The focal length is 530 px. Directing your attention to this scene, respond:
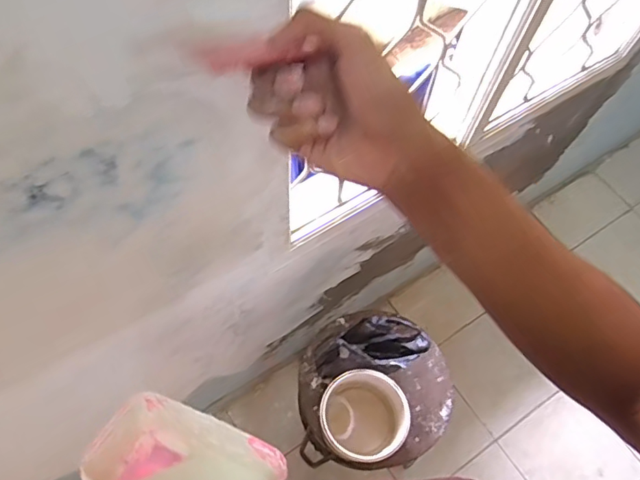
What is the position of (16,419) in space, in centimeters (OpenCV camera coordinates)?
(-56.6, 33.4, 95.0)

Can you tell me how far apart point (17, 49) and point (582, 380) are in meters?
0.455

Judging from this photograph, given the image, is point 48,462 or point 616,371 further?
point 48,462

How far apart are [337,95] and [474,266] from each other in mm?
150

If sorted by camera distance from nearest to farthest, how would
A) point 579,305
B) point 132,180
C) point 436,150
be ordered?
point 436,150, point 579,305, point 132,180

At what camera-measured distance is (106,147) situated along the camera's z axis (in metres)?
0.453

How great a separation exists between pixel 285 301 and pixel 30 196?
0.692m

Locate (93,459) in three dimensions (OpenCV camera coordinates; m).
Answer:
(-0.247, 0.239, 0.560)

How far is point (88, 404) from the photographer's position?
1.034 meters

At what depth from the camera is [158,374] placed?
109.7 cm

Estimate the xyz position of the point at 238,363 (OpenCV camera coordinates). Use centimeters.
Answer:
(-19.6, 29.7, 125.0)

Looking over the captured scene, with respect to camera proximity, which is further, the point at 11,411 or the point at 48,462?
the point at 48,462

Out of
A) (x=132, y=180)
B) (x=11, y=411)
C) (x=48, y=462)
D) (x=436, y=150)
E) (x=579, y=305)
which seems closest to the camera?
(x=436, y=150)

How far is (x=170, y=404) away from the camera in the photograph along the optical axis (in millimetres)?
550

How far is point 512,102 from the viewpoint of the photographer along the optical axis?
1083mm

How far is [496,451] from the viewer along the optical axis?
149.7cm

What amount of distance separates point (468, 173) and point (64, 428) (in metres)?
1.026

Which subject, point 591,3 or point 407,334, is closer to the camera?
point 407,334

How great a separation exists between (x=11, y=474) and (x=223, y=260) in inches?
26.04

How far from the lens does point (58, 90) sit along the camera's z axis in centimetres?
37.4

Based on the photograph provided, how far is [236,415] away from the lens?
4.917ft

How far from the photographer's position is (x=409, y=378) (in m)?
1.130

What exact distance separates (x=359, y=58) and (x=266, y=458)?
0.409 m
